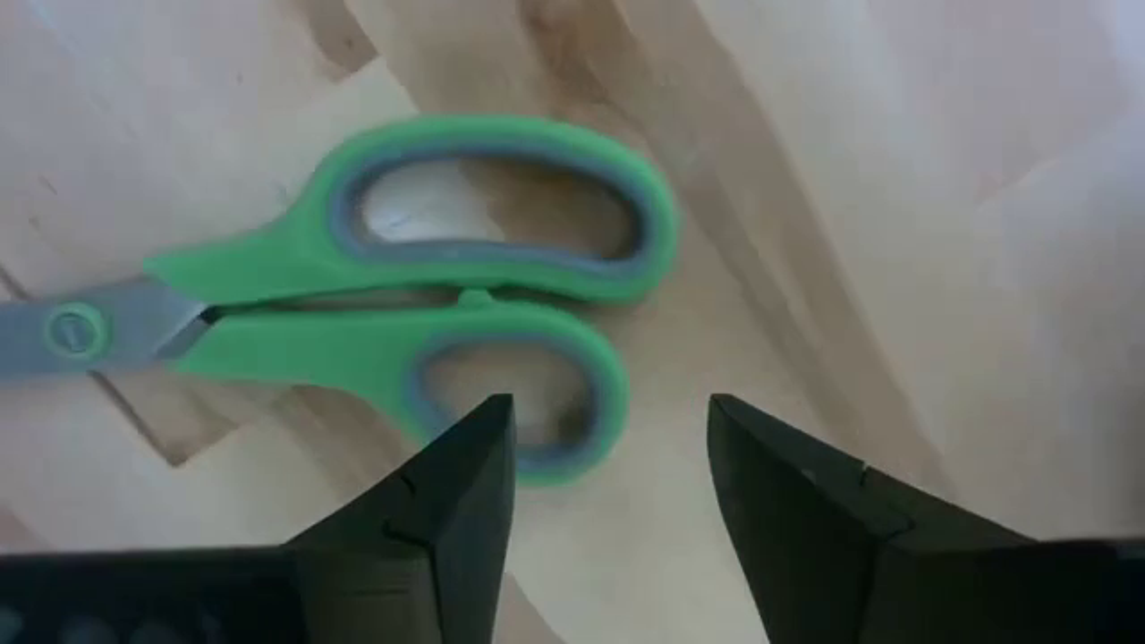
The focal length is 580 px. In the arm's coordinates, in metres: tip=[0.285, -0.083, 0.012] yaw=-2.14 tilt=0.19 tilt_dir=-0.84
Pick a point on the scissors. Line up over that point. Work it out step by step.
Scissors: at (188, 319)
Spot straight below the gripper: (612, 386)
Offset right in the picture ≈ -0.087 m
Offset up in the picture ≈ 0.016 m
Picture right, in the arm's axes = (cos(yaw), sin(yaw)) = (cos(-2.14), sin(-2.14)) = (-0.539, -0.842)
Picture up, in the arm's axes = (-sin(yaw), cos(yaw)) = (0.842, -0.539)
Move = offset right · picture right + offset up · picture up = -0.087 · (-0.539, -0.842) + 0.016 · (0.842, -0.539) = (0.060, 0.065) m
Goal = tip + move = (0.285, -0.083) + (0.060, 0.065) = (0.345, -0.018) m
Distance to move = √(0.060² + 0.065²) = 0.088 m
Lined up before the move (within 0.02 m)? 0.088 ≥ 0.02, so no
